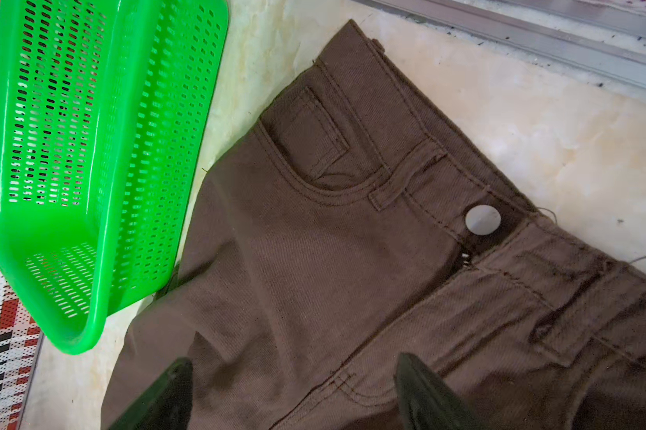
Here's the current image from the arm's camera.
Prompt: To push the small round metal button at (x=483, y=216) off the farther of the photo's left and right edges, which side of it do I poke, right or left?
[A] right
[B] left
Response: [A]

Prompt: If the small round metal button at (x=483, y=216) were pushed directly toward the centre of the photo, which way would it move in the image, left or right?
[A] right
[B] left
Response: [B]

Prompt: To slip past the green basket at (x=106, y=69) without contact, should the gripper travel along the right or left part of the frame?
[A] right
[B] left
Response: [A]

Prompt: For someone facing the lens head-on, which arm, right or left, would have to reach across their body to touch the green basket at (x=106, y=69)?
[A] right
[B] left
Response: [B]

